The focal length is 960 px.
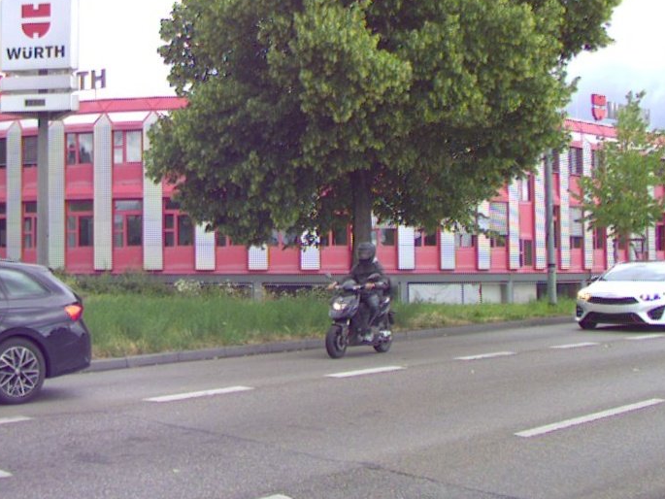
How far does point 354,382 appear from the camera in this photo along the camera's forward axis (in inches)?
430

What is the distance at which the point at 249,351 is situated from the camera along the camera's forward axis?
14.8 m

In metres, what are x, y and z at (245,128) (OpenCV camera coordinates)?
(-1.74, -2.33, 19.55)

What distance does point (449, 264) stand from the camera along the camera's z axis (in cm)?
4332

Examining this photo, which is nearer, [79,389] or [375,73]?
[79,389]

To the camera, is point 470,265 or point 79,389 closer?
point 79,389

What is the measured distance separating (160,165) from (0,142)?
28.4 m

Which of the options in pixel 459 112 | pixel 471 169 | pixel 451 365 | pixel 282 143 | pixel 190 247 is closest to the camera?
pixel 451 365

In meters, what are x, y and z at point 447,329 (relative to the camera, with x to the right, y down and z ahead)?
(2.09, 1.47, 19.77)

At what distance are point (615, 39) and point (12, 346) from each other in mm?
15590

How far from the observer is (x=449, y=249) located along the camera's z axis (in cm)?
4309

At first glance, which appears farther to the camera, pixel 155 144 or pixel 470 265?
pixel 470 265

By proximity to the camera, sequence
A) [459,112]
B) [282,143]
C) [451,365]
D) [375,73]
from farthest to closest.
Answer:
[282,143]
[459,112]
[375,73]
[451,365]

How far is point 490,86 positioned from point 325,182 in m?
4.36

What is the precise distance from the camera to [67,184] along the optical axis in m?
39.5

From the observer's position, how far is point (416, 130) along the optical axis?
19.9 meters

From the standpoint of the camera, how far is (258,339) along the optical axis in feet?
51.1

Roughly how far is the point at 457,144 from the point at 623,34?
3.87 metres

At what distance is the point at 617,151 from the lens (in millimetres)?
31245

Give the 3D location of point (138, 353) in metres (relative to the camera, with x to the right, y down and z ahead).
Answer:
(-2.65, 1.40, 13.18)

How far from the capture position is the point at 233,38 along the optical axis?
2033cm

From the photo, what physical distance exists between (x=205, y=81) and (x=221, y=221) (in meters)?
2.73

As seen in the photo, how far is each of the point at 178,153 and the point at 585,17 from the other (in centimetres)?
842
